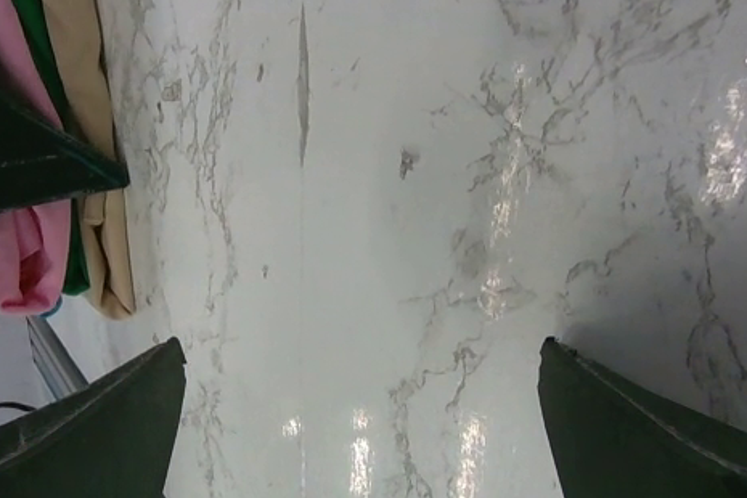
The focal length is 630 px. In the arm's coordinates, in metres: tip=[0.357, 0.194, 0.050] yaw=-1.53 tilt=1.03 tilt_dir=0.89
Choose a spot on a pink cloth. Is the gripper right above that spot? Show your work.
Pink cloth: at (2, 262)
Going straight down, the gripper lands at: (470, 323)
Gap right in the picture ≈ -0.306 m
Gap up in the picture ≈ -0.031 m (measured parallel to the ground, though from here the point appears above the landing spot)
Picture right, in the arm's axes = (cos(yaw), sin(yaw)) = (cos(-1.53), sin(-1.53)) = (0.041, -0.999)
Picture up, in the arm's axes = (-sin(yaw), cos(yaw)) = (0.999, 0.041)
Move = gap right × picture right + gap up × picture up = -0.306 × (0.041, -0.999) + (-0.031) × (0.999, 0.041) = (-0.044, 0.304) m
New position = tip + move = (0.357, 0.194) + (-0.044, 0.304) = (0.313, 0.498) m
Distance to move = √((-0.044)² + 0.304²) = 0.307 m
Lined up (within 0.02 m)? 0.307 ≥ 0.02, so no
